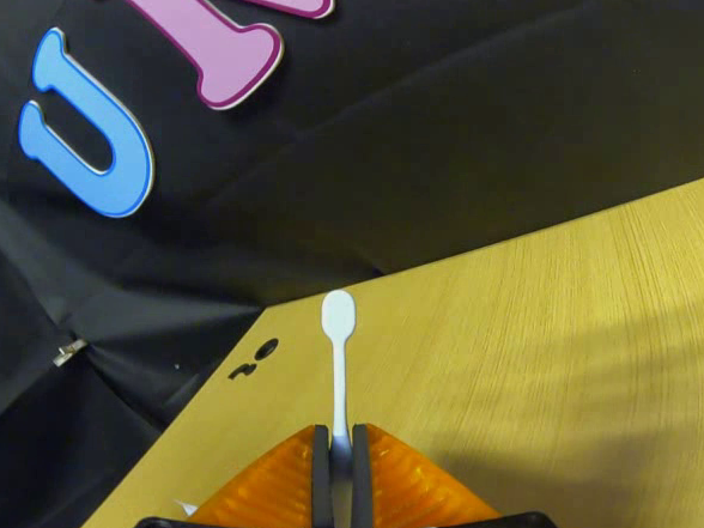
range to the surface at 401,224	0.44m.
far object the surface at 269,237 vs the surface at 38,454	The surface at 38,454.
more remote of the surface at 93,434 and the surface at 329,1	The surface at 93,434.
